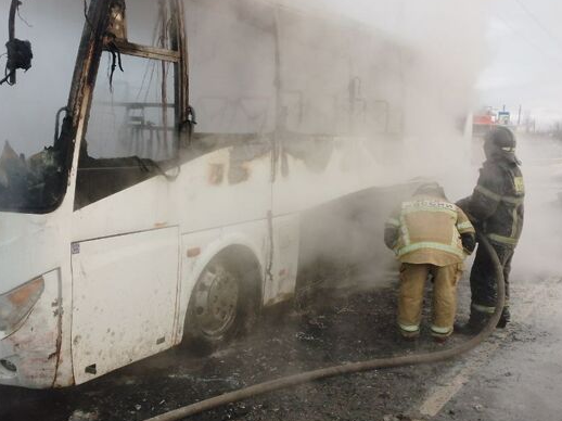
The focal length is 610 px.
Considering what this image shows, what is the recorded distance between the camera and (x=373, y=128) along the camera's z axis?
6446 mm

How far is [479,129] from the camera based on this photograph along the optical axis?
10.4 metres

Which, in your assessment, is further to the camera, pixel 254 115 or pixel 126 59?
pixel 254 115

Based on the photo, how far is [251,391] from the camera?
3.66 metres

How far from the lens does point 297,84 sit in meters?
5.08

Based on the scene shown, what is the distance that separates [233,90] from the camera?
4471mm

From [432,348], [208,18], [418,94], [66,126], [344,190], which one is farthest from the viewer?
[418,94]

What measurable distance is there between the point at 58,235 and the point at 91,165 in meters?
0.42

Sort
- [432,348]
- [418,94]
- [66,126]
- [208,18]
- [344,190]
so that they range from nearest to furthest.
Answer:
1. [66,126]
2. [208,18]
3. [432,348]
4. [344,190]
5. [418,94]

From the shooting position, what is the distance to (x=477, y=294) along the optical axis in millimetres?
5416

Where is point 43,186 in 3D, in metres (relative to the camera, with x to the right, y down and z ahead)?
(-1.17, -0.12, 2.96)

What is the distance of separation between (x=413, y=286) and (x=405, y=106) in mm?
2880

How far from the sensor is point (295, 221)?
16.7 feet

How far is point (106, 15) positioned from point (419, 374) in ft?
10.1

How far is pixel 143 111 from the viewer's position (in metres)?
3.69

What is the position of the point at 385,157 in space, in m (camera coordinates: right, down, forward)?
(1.14, -0.58, 6.71)

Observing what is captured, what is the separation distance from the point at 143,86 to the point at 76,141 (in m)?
0.73

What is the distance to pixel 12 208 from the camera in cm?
293

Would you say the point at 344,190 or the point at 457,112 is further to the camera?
the point at 457,112

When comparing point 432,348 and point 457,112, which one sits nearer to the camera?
point 432,348

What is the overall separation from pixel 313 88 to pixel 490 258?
2128mm

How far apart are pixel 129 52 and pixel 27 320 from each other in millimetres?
1546

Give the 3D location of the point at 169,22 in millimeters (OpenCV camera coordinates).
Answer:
(-683, -1155, 3711)
